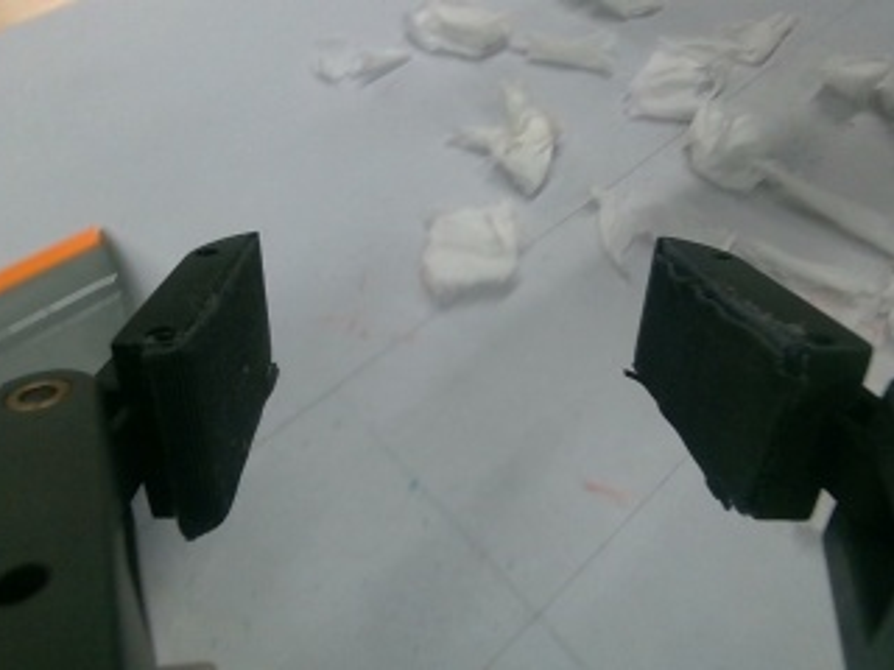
Edge to edge, the paper near x=473, y=235 spans 0.036 metres.
The distance between the lens and the paper near x=473, y=235 is 0.237 metres.
